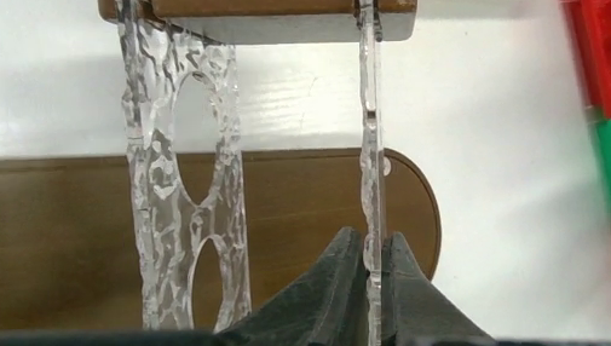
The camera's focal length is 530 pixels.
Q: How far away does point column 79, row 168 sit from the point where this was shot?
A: Approximately 8.6 in.
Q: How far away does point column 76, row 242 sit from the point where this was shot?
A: Approximately 8.4 in.
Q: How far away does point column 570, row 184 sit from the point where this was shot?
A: Approximately 18.2 in.
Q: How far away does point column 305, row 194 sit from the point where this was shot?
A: Approximately 10.6 in.
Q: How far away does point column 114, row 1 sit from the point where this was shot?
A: Approximately 5.2 in.
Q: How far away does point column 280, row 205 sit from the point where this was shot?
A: Approximately 10.3 in.
